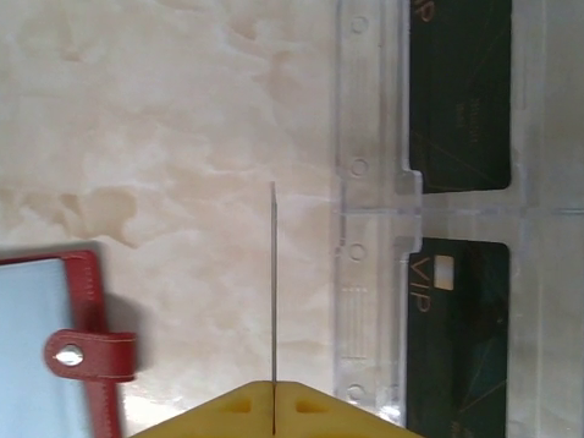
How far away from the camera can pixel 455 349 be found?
0.155m

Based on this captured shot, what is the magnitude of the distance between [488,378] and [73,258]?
0.180m

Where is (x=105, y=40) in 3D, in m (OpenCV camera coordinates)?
(-0.089, -0.085, 0.226)

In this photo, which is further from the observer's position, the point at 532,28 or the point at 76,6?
the point at 76,6

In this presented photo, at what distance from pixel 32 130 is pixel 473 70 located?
200mm

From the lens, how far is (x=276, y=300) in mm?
216

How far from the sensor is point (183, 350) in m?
0.221

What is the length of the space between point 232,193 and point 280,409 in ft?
0.490

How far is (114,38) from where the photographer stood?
0.225 m

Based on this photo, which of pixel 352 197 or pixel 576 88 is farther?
pixel 352 197

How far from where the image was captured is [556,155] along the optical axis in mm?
145

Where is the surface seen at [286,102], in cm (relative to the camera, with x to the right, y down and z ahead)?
(-0.3, -5.2, 21.5)

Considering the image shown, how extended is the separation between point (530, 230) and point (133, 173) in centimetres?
16.8

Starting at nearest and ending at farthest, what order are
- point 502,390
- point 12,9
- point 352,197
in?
point 502,390
point 352,197
point 12,9

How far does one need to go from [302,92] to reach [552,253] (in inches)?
4.75

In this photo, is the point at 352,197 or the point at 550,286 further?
the point at 352,197

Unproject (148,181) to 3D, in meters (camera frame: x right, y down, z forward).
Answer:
(-0.067, -0.017, 0.223)

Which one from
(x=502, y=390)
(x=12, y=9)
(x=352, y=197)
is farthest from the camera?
(x=12, y=9)

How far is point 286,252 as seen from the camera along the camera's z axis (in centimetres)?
21.5

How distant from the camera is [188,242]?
22.1 centimetres

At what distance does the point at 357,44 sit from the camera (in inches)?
8.29

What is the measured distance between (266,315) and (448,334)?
8.6cm

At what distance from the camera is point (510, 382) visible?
13.7 centimetres
